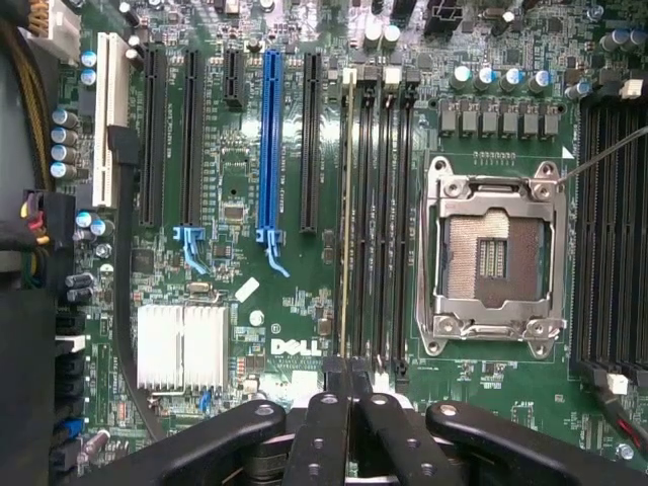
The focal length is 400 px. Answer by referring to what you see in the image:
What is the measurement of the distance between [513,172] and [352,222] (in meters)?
0.088

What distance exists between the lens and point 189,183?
0.202 meters

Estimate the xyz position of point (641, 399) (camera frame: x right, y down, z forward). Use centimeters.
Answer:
(16.8, 8.0, 20.8)

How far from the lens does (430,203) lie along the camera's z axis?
8.12 inches

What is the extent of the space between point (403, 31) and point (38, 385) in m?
0.246

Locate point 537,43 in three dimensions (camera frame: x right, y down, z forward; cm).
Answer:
(11.2, -10.8, 20.7)

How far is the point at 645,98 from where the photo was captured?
19.2 cm

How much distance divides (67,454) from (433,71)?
0.898 feet

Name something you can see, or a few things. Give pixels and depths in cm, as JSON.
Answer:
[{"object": "CPU socket", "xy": [494, 259], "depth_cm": 20.6}, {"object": "ram stick", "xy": [348, 203], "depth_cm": 20.6}]

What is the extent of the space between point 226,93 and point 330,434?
6.71 inches

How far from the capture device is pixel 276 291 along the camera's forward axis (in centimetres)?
21.0

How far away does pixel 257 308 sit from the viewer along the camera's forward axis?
0.210 metres

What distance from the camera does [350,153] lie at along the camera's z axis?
204 mm

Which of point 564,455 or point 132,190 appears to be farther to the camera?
point 132,190

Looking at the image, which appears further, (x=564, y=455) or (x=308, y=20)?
(x=308, y=20)

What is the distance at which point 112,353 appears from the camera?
0.212 metres

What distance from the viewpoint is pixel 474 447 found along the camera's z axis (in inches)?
3.69
